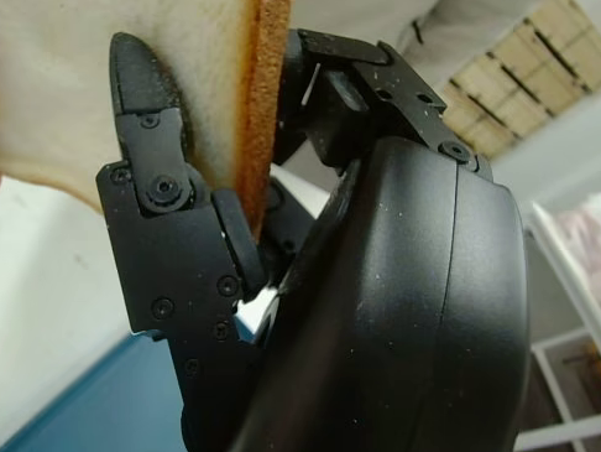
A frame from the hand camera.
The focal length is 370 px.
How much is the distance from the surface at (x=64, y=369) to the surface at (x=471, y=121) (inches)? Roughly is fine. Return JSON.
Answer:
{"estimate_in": 156}
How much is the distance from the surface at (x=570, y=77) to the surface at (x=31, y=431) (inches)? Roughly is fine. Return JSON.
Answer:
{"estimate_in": 160}
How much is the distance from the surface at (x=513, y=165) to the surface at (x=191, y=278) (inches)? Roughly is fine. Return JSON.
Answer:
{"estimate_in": 163}
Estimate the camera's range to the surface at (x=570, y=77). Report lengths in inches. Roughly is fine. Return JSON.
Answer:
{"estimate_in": 127}
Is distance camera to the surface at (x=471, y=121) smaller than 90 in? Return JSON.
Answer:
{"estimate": false}
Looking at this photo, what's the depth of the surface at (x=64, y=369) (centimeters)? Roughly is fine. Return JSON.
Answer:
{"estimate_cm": 23}
